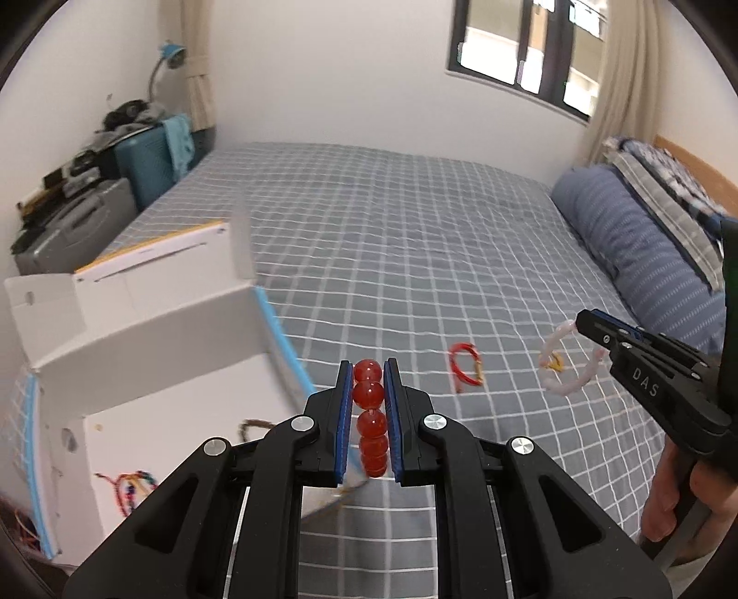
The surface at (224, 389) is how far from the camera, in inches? 12.5 in.
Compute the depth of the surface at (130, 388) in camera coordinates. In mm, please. 258 mm.
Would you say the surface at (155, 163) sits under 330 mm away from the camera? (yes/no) No.
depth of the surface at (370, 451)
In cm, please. 11.4 cm.
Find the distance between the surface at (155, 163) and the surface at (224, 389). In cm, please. 89.4 cm.
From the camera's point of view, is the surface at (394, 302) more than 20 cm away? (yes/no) Yes.
